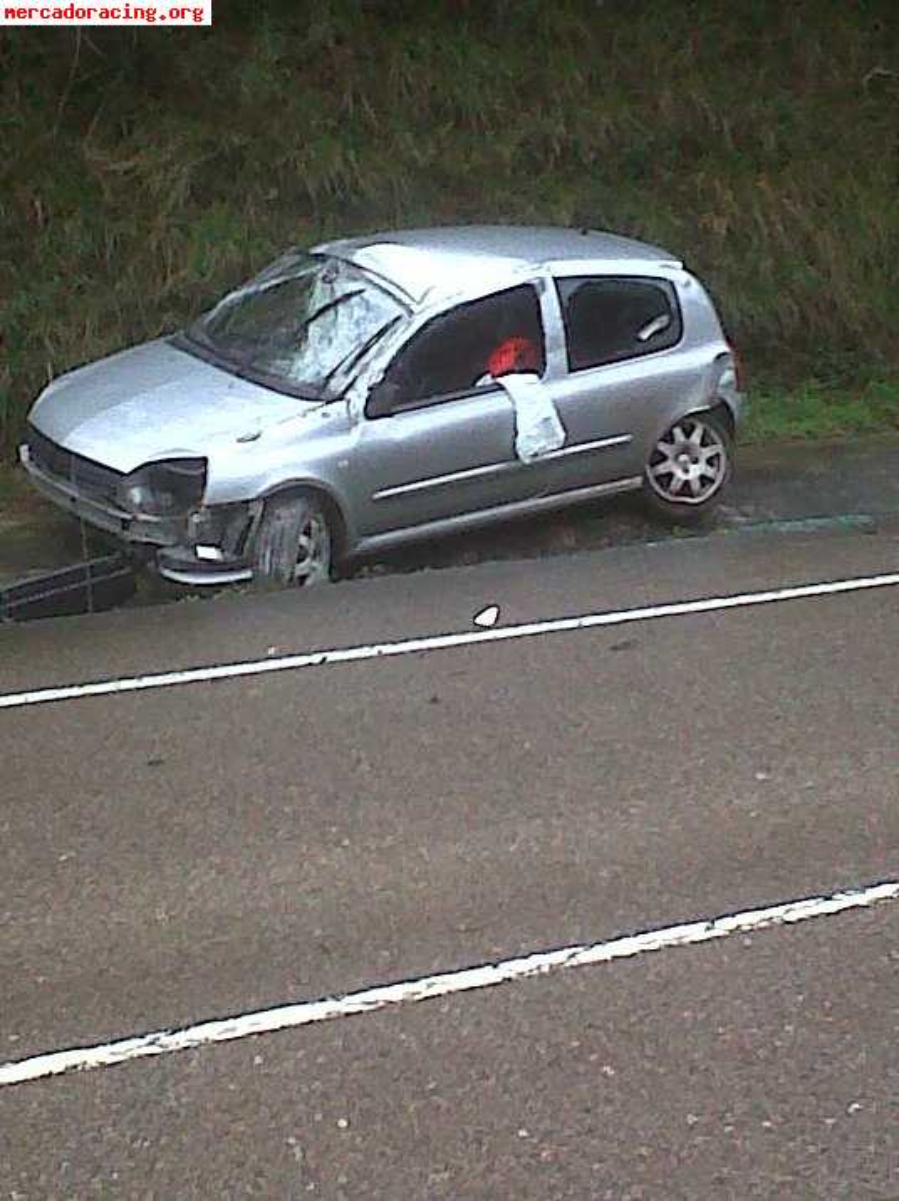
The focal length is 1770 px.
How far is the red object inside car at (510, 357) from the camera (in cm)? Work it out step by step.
Edges: (489, 357), (540, 357)
Real size: about 28.5 cm
Size in pixels = 540 - 489 = 51 px
Distance = focal length * real size / size in pixels = 1770 * 28.5 / 51 = 989.1 cm
